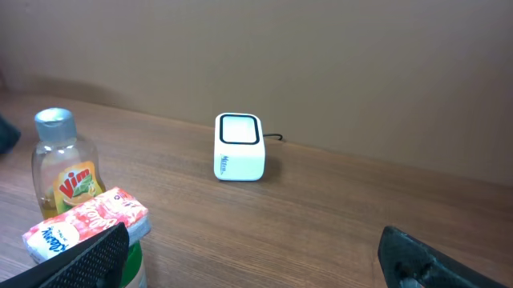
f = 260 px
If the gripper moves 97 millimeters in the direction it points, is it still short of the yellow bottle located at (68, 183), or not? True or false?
true
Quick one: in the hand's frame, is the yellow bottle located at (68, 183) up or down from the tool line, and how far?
down 78 millimeters
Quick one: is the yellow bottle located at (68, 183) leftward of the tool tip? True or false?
true
